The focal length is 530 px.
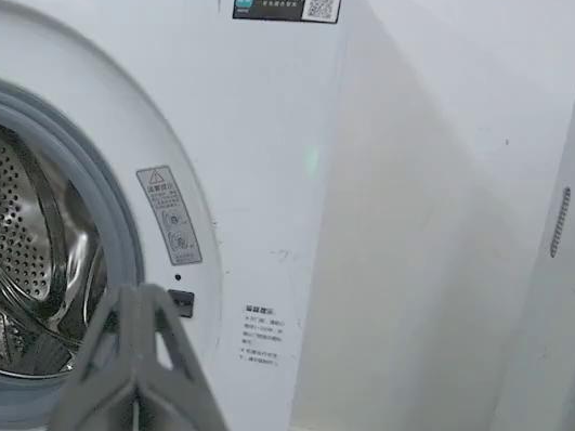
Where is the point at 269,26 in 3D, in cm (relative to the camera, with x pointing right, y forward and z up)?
(-1.4, 36.9, 12.2)

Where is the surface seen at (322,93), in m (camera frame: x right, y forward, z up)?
(0.020, 0.374, 0.078)

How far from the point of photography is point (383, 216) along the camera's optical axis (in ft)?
3.017

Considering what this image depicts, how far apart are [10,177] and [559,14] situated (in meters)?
0.812

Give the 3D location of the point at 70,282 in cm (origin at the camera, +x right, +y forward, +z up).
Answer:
(-34.5, 81.4, -10.5)

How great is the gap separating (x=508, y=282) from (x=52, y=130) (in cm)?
75.2

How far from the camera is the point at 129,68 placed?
0.377 meters

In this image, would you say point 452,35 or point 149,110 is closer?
point 149,110

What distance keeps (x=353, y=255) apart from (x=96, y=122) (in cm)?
60.0

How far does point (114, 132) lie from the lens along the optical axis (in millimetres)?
401

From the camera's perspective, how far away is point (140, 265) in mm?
421

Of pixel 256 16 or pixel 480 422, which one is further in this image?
pixel 480 422

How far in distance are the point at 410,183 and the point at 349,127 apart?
127 millimetres

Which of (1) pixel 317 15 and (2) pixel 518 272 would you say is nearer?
(1) pixel 317 15

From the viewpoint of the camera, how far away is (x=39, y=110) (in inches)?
15.77

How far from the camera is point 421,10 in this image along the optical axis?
0.870 m

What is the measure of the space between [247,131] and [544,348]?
1.612ft

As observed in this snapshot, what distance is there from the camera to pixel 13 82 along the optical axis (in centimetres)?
39.6

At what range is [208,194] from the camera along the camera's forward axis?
1.275ft

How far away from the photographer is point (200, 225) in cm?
41.0

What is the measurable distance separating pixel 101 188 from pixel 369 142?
0.566m
